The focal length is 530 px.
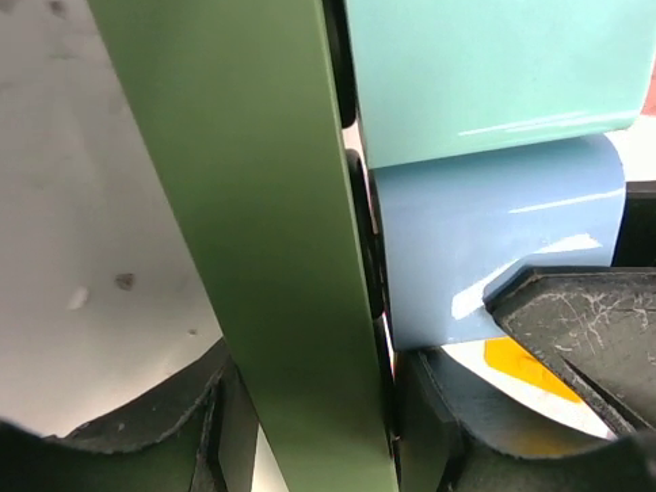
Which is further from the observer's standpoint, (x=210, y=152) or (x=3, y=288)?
(x=3, y=288)

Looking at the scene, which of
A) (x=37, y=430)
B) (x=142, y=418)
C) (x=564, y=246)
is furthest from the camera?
(x=37, y=430)

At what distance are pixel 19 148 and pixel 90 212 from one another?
2.0 centimetres

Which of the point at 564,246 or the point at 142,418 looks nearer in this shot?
the point at 142,418

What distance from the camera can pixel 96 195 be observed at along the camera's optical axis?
12.0 centimetres

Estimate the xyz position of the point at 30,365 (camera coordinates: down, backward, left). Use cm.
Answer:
(2.7, -11.7, 6.6)

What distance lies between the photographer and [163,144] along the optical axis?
83 mm

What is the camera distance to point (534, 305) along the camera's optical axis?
3.85 inches

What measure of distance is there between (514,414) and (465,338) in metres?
0.03

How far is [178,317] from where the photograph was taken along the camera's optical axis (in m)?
0.14

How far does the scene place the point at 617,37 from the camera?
80 mm

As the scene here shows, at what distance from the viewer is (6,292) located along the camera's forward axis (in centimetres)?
11.0

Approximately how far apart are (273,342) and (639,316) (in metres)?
0.07

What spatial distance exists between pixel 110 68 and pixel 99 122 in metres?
0.01

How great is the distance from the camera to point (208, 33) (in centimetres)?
7.5

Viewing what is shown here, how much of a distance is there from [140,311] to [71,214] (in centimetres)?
3.1

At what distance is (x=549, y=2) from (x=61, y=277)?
10.9 centimetres

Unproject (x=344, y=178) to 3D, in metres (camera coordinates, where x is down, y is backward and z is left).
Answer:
(-0.011, -0.087, -0.003)

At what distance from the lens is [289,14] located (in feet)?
0.24

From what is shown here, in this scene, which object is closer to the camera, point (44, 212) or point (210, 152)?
point (210, 152)

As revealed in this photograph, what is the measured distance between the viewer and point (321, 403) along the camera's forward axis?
11.4cm

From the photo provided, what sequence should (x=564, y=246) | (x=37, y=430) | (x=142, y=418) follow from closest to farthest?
(x=142, y=418) < (x=564, y=246) < (x=37, y=430)

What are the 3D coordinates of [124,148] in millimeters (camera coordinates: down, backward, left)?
(-22, -122, 47)
